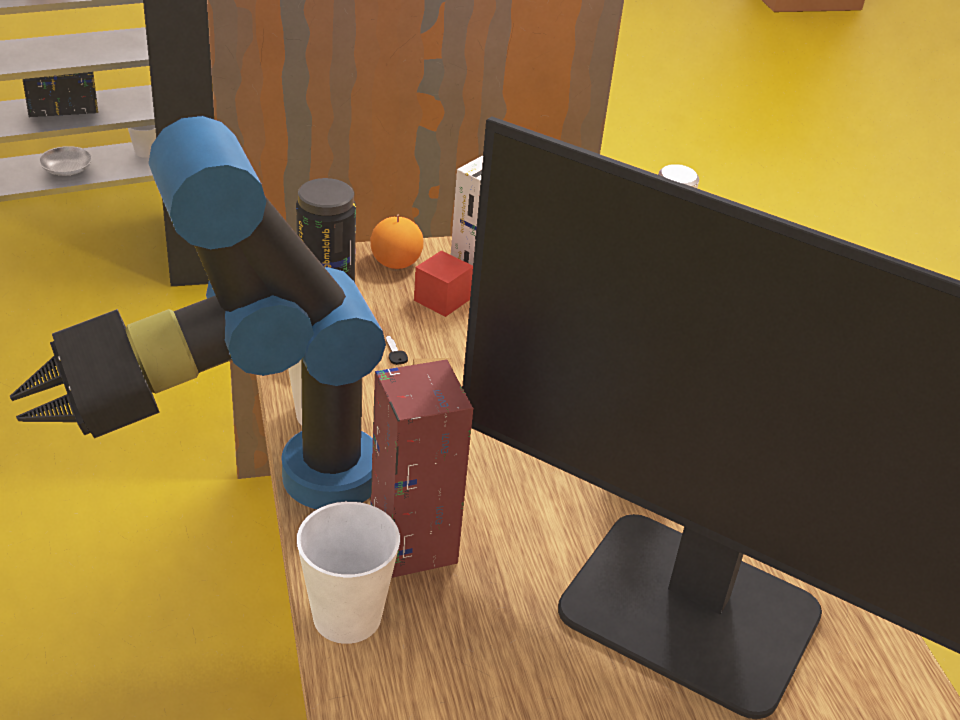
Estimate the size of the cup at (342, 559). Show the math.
Real span ≈ 12.5 cm
Opposite edges: (324, 636), (357, 502)
Apparent span = √((357 - 324)² + (636 - 502)²) = 138 px
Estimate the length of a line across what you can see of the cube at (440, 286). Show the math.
Real span ≈ 7.1 cm
Opposite edges: (430, 308), (455, 257)
Apparent span = √((455 - 430)² + (308 - 257)²) = 57 px
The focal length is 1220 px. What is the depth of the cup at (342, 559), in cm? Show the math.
Distance from the camera = focal length × real span / apparent span = 1220 × 12.5 / 138 = 110.5 cm
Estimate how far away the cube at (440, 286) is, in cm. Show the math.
Distance from the camera = focal length × real span / apparent span = 1220 × 7.1 / 57 = 152.0 cm
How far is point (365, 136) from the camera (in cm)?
186.0
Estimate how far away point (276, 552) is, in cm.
210.5
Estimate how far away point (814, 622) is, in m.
1.164
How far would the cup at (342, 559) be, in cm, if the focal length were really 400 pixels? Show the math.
Distance from the camera = focal length × real span / apparent span = 400 × 12.5 / 138 = 36.2 cm
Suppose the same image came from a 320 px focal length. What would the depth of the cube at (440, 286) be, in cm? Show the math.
Distance from the camera = focal length × real span / apparent span = 320 × 7.1 / 57 = 39.9 cm
